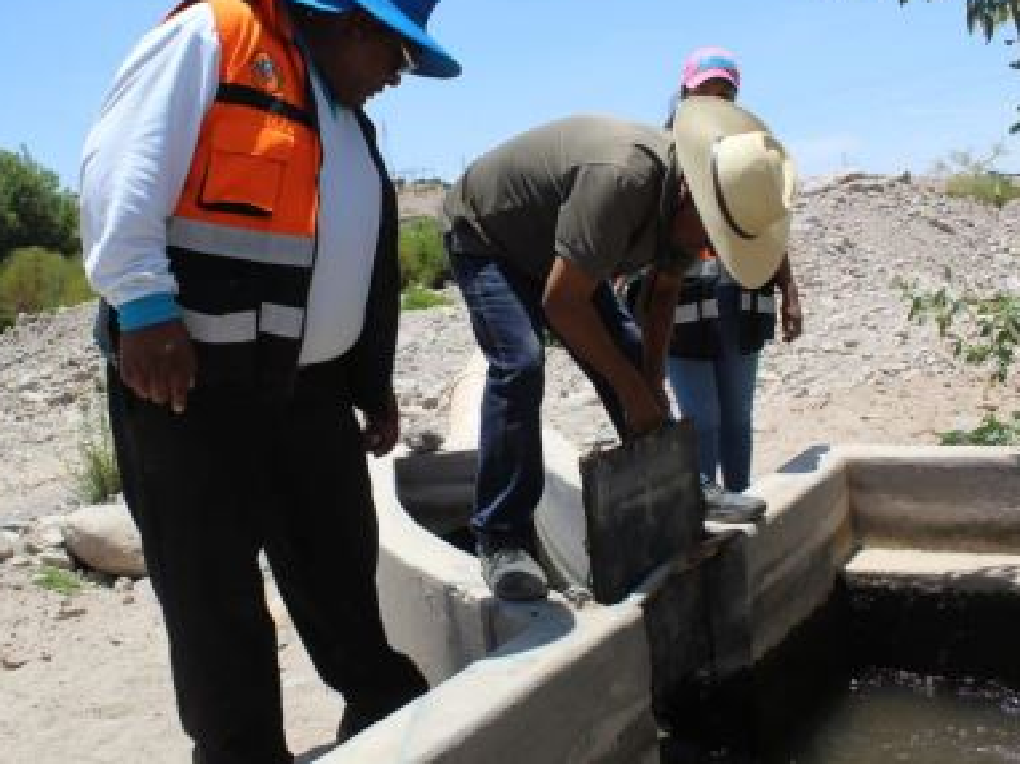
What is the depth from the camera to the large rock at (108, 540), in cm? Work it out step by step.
Opposite edges: (62, 540), (140, 540)
Real size across the view ≈ 30.9 cm
Size in the image = 140 - 62 = 78 px
Focal length ≈ 1290 px
Distance from the camera = focal length · real size / size in the image = 1290 · 30.9 / 78 = 511.0 cm
